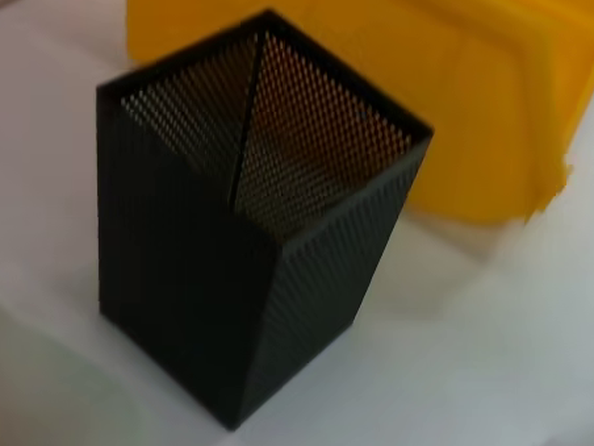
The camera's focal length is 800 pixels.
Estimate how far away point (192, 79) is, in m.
0.254
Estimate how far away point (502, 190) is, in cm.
34.5
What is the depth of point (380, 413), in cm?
30.7
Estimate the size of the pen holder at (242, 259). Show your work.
True size: about 12.7 cm
Edges: (115, 324), (349, 70)
Size in the image = sqrt((349 - 115)^2 + (324 - 70)^2) = 345 px
